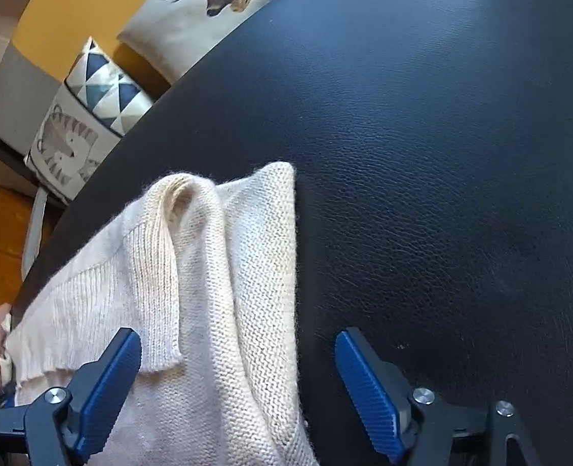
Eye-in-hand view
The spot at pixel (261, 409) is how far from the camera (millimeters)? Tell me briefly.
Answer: Roughly 105mm.
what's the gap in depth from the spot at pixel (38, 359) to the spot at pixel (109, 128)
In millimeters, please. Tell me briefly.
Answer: 476mm farther.
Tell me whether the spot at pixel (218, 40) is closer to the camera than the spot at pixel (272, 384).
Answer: No.
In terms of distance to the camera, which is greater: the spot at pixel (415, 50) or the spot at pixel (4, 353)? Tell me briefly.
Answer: The spot at pixel (4, 353) is the farther one.
